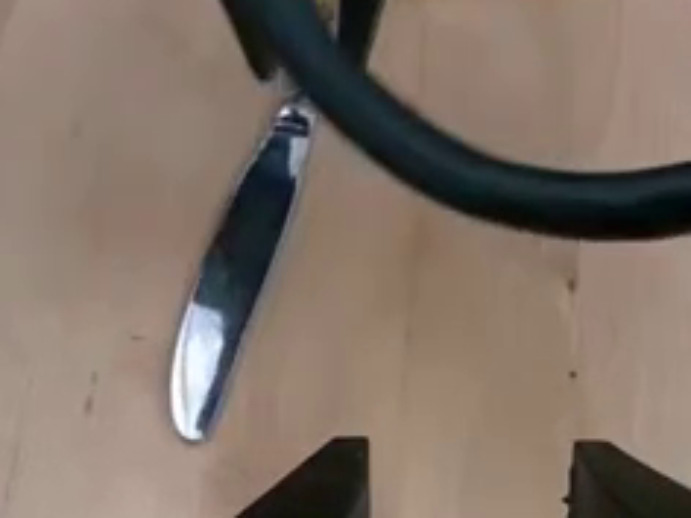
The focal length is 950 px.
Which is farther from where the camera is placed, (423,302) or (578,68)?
(578,68)

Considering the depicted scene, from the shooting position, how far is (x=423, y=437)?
242 mm

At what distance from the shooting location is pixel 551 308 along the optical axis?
0.27 m

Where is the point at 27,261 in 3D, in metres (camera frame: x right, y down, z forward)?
(-0.091, 0.001, 0.272)

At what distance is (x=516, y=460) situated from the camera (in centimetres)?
23.9

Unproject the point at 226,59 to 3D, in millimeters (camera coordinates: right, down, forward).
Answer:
(-39, -66, 321)

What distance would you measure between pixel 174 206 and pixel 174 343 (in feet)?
0.16

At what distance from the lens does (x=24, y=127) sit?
30.1 centimetres

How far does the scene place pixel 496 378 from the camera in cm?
25.2

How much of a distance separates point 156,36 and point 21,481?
0.16 m

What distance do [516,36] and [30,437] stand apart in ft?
0.67

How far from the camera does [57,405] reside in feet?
0.80

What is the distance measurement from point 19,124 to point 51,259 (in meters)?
0.06

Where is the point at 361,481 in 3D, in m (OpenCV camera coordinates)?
(0.002, 0.023, 0.095)

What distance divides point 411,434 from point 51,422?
93mm

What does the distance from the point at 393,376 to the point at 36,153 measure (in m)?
0.13

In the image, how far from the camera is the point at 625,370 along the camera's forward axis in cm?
25.5

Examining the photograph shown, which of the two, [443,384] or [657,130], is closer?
[443,384]

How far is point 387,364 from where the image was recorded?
254mm

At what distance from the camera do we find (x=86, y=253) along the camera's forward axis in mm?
273

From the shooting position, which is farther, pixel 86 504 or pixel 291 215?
pixel 291 215
